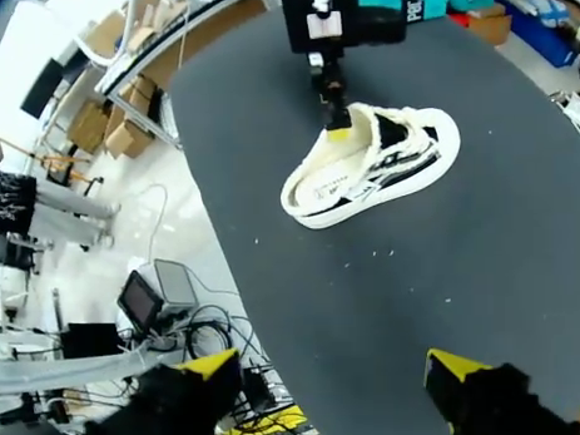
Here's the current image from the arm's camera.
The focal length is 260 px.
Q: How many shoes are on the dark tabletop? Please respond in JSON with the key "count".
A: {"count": 1}
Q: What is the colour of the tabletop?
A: The tabletop is dark grey.
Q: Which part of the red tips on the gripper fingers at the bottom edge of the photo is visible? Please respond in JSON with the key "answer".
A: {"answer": "The tips of the gripper fingers at the bottom edge are yellow, not red."}
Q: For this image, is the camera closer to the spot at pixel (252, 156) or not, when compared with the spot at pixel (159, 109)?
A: yes
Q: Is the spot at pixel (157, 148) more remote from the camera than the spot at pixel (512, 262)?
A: yes
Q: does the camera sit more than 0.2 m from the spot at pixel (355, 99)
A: yes
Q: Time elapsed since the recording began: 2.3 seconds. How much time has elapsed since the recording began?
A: The time elapsed since the recording began is 2.3 seconds.
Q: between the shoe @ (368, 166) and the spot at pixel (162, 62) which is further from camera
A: the spot at pixel (162, 62)
